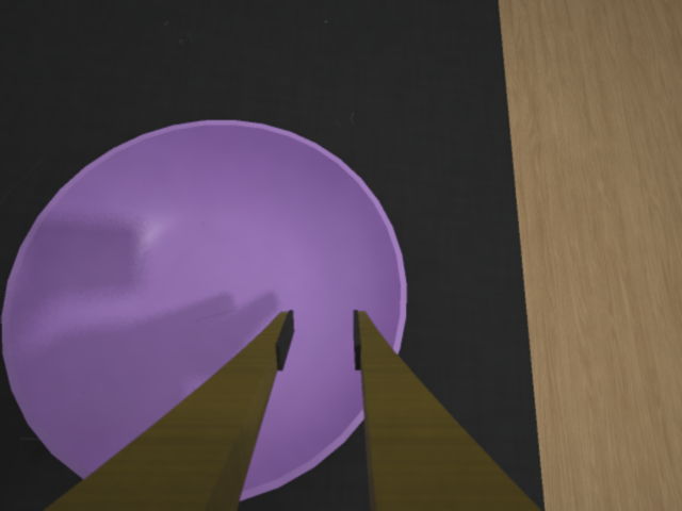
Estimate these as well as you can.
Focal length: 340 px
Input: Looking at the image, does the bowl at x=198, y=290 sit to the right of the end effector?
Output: no
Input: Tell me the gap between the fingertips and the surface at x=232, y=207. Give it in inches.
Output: 4
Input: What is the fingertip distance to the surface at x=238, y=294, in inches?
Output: 3
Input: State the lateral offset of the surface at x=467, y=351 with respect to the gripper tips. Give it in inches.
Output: right: 3
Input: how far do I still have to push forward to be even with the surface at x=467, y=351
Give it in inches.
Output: 3
